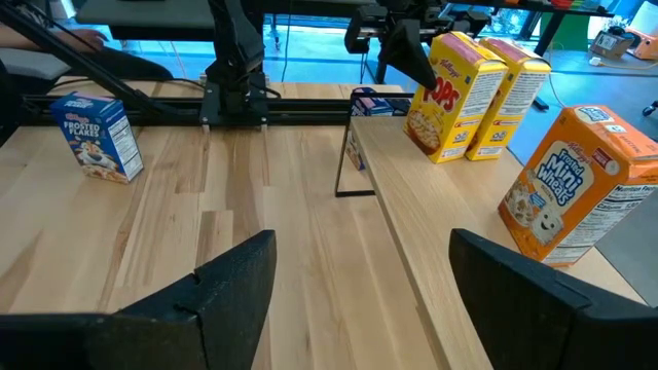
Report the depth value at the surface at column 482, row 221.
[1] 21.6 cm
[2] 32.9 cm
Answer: [2] 32.9 cm
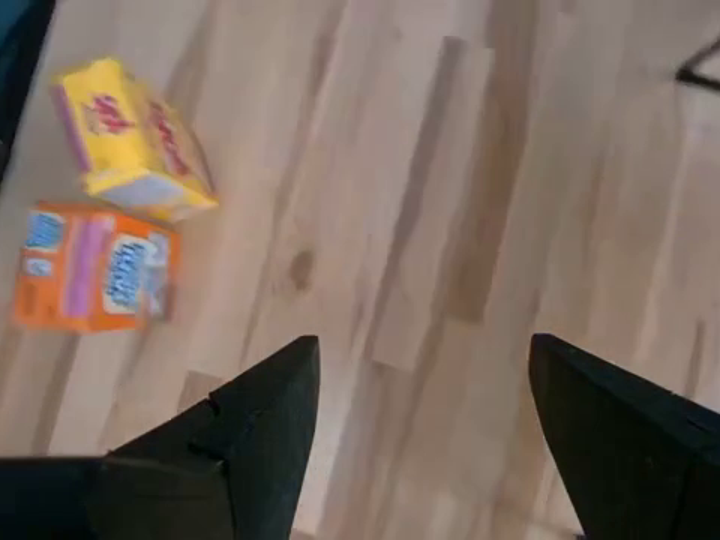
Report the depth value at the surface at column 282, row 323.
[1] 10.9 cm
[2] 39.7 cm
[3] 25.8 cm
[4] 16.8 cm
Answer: [2] 39.7 cm
